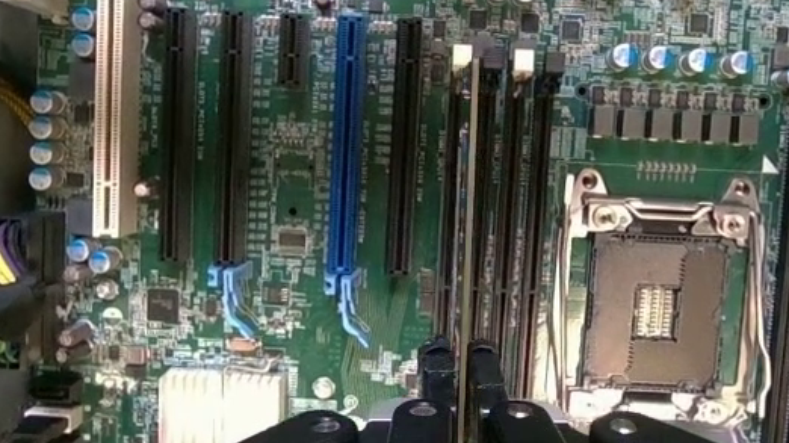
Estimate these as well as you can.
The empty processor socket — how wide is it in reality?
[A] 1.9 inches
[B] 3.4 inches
A
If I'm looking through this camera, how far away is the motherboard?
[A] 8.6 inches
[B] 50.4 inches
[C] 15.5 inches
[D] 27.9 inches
A
